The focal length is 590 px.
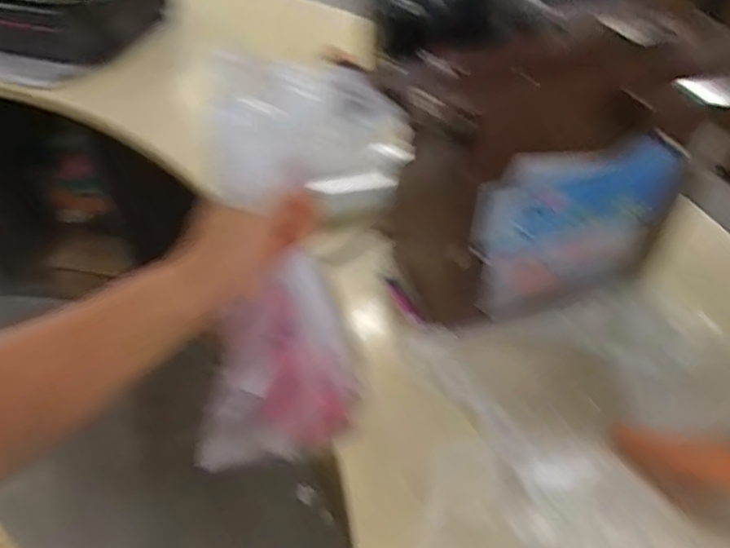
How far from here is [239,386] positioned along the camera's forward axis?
384mm

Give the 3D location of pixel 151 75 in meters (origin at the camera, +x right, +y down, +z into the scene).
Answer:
(-0.455, -0.423, 1.255)

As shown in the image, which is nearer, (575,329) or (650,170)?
(650,170)

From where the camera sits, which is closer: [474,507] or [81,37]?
[474,507]

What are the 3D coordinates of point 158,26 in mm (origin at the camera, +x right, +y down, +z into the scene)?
(-449, -537, 1279)

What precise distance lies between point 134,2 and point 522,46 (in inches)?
38.23

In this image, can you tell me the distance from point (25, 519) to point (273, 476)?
0.514 m

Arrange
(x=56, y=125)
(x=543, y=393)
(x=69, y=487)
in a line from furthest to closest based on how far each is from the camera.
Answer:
(x=56, y=125)
(x=69, y=487)
(x=543, y=393)

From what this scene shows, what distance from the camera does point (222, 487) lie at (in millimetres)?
1348

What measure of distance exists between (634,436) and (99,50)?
51.05 inches

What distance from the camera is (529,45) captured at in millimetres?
590

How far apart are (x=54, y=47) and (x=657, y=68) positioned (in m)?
1.240

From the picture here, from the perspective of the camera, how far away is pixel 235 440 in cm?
39.3

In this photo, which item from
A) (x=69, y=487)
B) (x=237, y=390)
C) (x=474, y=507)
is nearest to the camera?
(x=237, y=390)

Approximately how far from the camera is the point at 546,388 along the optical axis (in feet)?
2.259

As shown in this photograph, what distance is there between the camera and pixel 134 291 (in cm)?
39.5

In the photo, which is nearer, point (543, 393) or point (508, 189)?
point (508, 189)

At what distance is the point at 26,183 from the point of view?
6.789ft

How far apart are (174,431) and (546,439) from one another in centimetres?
94.3

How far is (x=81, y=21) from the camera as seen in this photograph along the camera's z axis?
1.244 m

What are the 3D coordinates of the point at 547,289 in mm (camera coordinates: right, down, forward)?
(231, 19, 746)

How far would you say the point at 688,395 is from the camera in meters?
0.603

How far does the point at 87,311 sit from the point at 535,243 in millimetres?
473
